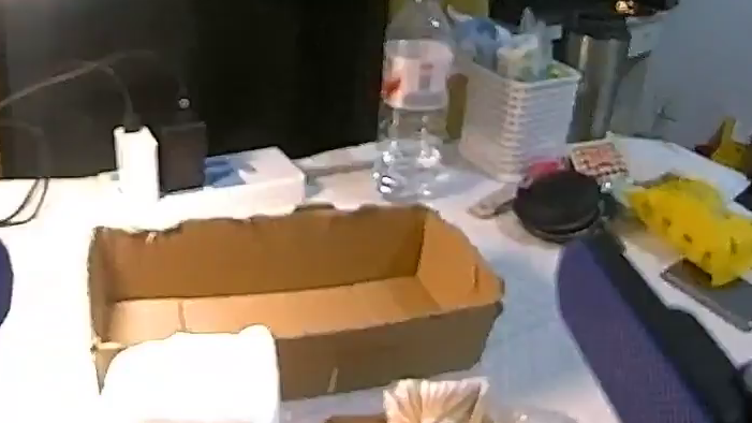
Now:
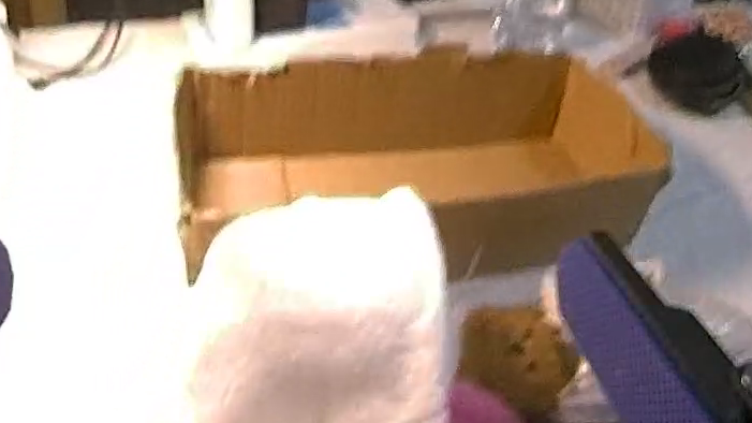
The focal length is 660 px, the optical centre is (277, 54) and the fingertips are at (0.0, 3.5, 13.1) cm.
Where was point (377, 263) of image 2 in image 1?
[231, 381]
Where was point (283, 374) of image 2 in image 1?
out of view
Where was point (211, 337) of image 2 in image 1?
out of view
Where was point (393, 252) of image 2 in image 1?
[244, 373]
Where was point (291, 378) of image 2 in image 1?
out of view
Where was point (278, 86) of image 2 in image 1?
[172, 241]
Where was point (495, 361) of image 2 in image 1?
out of view
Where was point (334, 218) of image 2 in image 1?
[200, 348]
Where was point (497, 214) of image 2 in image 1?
[352, 342]
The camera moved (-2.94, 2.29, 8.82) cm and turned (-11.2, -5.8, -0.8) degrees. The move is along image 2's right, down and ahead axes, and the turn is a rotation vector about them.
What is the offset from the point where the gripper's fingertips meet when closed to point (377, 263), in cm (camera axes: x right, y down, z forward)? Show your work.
Match in image 1: (231, 381)
Lens distortion: too large to triangulate
Estimated depth ~ 21.2 cm
Right of the camera ~ 3.3 cm
Down from the camera ~ 7.0 cm
From the fingertips = (right, down, depth) - fingertips = (3.3, 7.0, 21.2) - (0.0, 3.5, 13.1) = (3.3, 3.5, 8.1) cm
Between the fingers? no
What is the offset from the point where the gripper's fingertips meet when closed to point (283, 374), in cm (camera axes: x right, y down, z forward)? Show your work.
Match in image 1: out of view, so can't triangulate
Estimated depth ~ 19.9 cm
Right of the camera ~ 0.2 cm
Down from the camera ~ 10.5 cm
From the fingertips = (right, down, depth) - fingertips = (0.2, 10.5, 19.9) - (0.0, 3.5, 13.1) = (0.2, 7.0, 6.8) cm
Between the fingers? no
